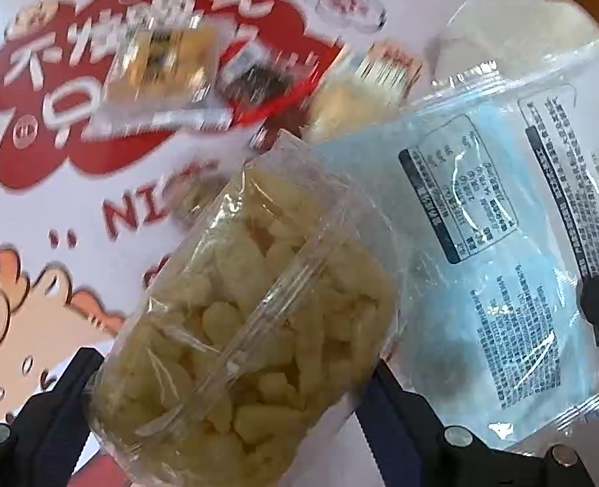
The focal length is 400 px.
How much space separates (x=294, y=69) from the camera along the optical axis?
330 millimetres

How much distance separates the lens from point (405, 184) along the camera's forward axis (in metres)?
0.130

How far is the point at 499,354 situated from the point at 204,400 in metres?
0.106

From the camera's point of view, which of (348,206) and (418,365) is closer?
(348,206)

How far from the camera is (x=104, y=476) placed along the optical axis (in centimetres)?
19.4

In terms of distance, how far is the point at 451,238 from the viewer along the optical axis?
0.427ft

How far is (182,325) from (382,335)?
5.2 cm

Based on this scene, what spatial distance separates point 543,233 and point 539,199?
0.038ft

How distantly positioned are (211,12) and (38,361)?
353 millimetres

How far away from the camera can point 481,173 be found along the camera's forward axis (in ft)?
0.412

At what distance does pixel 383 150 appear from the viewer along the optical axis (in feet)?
0.428

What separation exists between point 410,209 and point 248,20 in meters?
0.315

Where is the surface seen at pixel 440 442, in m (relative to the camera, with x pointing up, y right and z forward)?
(-0.041, 0.032, 0.075)

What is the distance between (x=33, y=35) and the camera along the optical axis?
12.86 inches

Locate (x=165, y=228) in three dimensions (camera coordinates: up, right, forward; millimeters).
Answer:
(10, -90, 260)

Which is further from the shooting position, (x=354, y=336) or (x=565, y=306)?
(x=565, y=306)

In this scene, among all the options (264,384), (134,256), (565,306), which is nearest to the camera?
(264,384)

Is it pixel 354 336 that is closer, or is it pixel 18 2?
pixel 354 336

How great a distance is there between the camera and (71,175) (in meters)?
0.267

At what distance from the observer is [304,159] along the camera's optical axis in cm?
10.8

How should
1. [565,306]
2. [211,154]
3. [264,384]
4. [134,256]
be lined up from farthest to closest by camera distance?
[211,154] → [134,256] → [565,306] → [264,384]

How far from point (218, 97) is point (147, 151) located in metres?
0.067

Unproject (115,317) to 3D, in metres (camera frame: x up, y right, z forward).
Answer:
(-0.048, -0.115, 0.233)
